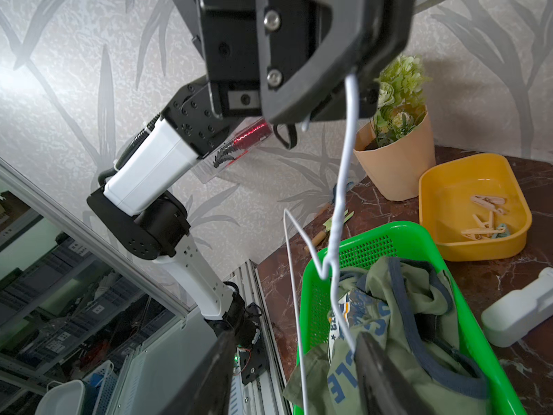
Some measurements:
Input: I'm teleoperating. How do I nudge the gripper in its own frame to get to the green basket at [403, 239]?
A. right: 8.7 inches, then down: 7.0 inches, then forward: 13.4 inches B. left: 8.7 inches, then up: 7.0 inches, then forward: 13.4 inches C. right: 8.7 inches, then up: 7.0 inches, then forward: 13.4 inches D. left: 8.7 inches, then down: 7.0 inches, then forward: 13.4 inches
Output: A
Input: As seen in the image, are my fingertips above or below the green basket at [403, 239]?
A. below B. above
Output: A
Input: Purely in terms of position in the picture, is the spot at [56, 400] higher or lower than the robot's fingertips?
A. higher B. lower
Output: B
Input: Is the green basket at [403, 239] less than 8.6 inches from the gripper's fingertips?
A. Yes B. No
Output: B
